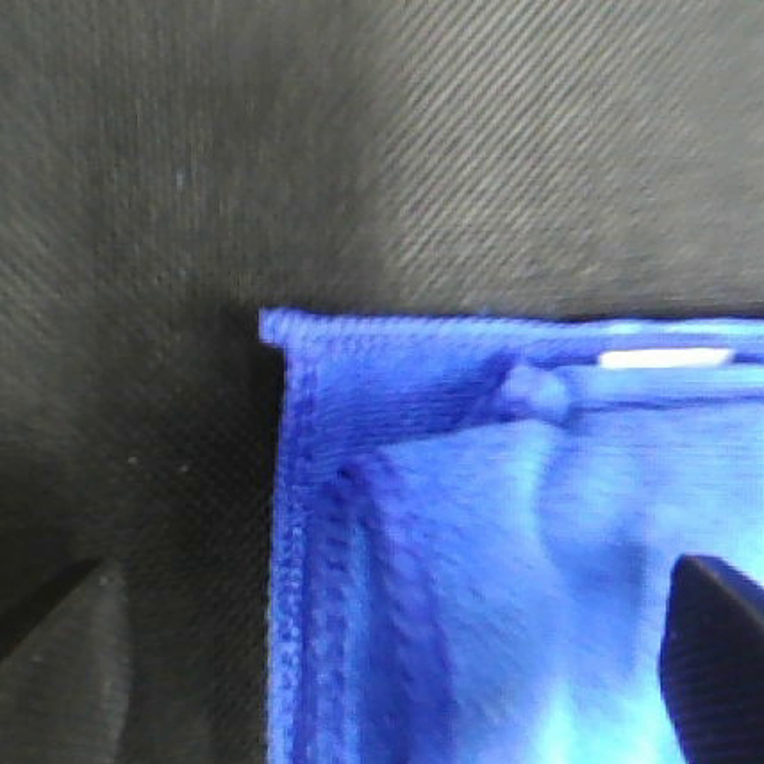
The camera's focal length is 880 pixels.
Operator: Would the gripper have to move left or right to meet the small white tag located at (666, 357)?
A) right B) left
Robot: A
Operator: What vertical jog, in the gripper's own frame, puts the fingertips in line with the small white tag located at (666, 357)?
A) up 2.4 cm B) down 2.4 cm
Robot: A
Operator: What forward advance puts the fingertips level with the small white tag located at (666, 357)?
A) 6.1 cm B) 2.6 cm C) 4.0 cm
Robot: C
